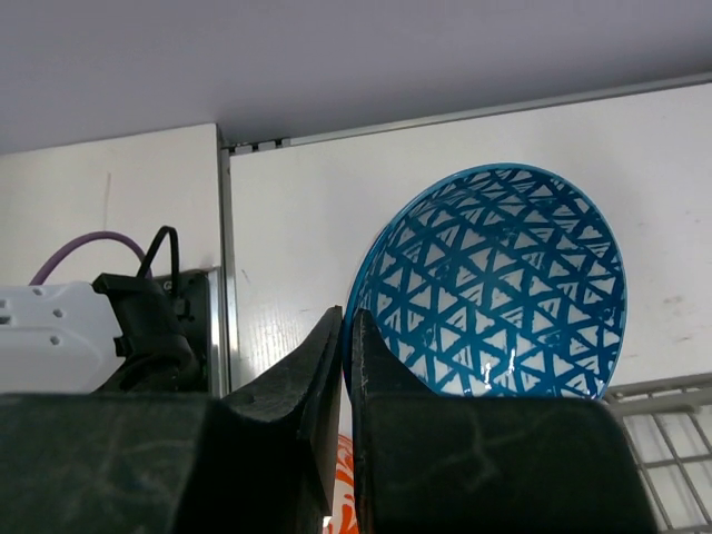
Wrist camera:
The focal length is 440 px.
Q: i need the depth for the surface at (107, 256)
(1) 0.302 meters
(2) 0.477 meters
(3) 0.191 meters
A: 2
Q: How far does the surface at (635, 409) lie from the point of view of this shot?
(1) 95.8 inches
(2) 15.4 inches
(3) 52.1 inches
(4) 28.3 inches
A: 2
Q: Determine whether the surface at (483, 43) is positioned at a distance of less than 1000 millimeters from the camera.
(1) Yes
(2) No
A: 1
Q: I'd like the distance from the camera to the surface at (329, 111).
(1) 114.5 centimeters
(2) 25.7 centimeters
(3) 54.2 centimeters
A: 3
